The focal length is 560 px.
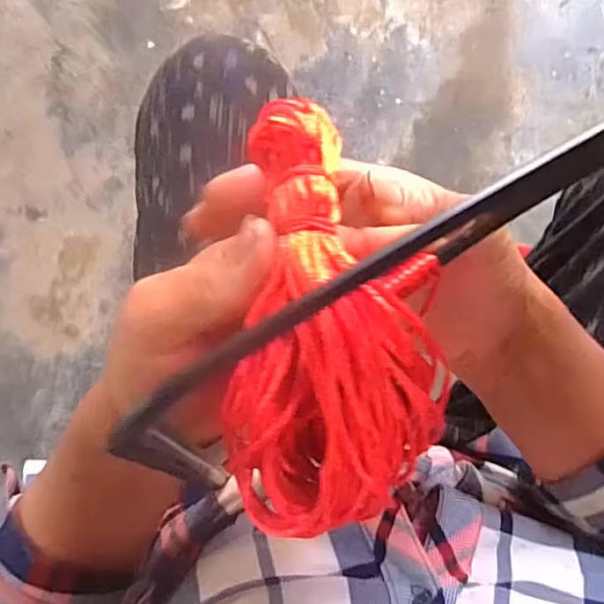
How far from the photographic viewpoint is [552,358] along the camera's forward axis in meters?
0.27

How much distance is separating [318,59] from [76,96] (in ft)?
1.26

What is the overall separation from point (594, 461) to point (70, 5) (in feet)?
3.23

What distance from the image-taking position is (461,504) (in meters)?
0.30

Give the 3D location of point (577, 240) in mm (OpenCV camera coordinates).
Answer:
(222, -49, 448)

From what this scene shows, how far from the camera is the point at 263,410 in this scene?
0.18 m

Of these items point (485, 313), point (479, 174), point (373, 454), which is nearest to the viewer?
point (373, 454)

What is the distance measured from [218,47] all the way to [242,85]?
0.04m

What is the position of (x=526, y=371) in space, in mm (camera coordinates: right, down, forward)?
(111, 35, 275)

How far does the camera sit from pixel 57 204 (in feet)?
2.80

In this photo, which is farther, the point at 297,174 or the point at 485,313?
the point at 485,313

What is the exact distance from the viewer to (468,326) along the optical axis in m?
0.27

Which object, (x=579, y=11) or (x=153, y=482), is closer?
(x=153, y=482)

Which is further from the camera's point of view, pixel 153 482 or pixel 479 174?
pixel 479 174

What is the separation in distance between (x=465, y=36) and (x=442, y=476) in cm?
73.7

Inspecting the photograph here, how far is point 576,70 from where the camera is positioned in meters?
0.84

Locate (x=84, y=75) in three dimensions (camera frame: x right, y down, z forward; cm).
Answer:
(-34.5, -35.9, 87.9)

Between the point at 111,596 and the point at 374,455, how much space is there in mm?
200

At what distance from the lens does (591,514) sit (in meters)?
0.30

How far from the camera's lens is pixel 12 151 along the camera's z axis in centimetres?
87.0

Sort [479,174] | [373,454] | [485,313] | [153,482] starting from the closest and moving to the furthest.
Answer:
[373,454], [485,313], [153,482], [479,174]

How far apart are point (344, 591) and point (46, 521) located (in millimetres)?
152

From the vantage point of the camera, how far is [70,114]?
86.8cm
